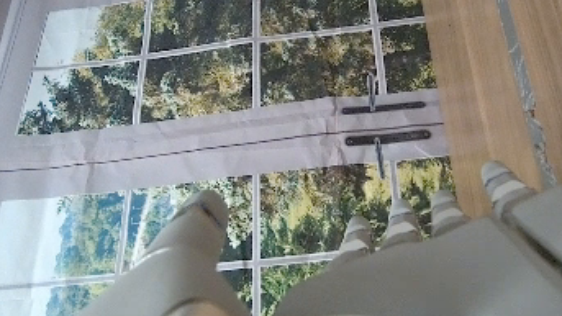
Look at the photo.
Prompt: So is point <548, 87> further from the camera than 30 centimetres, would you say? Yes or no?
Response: no

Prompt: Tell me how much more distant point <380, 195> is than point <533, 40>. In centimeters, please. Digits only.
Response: 28.1

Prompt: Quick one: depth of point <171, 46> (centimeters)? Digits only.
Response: 66.2

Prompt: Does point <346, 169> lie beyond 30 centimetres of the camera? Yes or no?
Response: yes

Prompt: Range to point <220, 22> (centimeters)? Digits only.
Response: 65.2

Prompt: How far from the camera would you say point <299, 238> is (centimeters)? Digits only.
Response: 50.4

